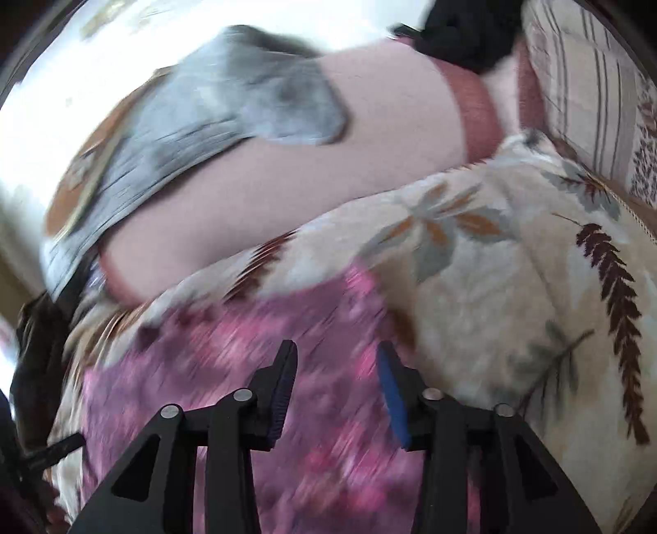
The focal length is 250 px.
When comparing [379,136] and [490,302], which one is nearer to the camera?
[490,302]

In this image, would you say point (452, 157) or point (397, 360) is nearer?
point (397, 360)

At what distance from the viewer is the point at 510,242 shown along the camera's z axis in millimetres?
176

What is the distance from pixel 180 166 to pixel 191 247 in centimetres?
13.5

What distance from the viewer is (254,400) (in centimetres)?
7.5

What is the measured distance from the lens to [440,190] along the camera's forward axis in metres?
0.268

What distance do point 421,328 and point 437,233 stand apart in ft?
0.341

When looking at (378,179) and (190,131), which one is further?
(378,179)

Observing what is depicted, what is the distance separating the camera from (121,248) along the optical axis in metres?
0.325

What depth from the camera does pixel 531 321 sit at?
0.418 feet

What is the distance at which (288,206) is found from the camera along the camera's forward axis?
0.330m

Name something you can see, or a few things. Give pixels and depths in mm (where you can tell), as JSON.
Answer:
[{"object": "grey cloth", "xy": [230, 119], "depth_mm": 219}, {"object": "striped cushion", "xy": [591, 94]}]

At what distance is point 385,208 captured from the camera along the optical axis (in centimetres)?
28.1

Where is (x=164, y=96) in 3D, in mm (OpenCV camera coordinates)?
(-196, -214, 183)

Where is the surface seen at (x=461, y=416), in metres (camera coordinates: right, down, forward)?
(0.040, 0.043, 0.064)

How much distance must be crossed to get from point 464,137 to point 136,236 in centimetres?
53.6

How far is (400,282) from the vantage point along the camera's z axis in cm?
19.4

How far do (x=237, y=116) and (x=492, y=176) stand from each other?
0.309 metres
